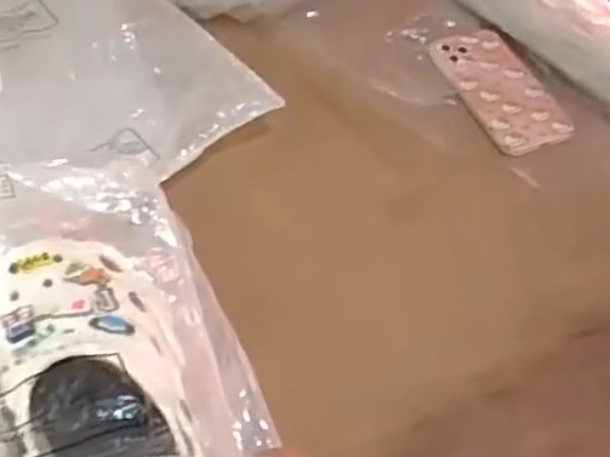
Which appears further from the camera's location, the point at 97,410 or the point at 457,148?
the point at 457,148

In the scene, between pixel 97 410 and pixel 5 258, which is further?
pixel 5 258

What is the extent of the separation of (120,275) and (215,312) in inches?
3.12

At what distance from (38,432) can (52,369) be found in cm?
3.5

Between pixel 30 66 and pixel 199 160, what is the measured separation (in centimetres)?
19.6

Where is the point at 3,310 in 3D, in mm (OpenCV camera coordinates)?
(-197, 54, 471)

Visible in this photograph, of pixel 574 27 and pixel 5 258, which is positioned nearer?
pixel 5 258

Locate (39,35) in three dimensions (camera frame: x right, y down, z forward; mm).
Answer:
(-259, -188, 702)

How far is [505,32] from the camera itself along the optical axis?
0.73m

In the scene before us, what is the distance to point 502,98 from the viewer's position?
2.257 feet

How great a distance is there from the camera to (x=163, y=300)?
0.52 metres

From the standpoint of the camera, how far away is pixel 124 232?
0.56 m

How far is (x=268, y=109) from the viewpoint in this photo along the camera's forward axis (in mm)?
634

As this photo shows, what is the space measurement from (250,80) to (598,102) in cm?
32.9

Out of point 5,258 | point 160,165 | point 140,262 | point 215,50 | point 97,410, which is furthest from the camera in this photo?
point 215,50

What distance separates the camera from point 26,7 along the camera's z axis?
2.405 feet

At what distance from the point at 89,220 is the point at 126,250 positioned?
1.43 inches

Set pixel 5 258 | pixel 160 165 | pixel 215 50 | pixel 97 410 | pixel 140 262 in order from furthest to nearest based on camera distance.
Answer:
pixel 215 50
pixel 160 165
pixel 140 262
pixel 5 258
pixel 97 410

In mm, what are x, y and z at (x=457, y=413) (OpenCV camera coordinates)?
(111, 135, 519)

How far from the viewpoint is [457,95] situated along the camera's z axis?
687 mm

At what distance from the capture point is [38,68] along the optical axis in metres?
0.69

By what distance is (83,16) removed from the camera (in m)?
0.71

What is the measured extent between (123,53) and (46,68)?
7.3cm
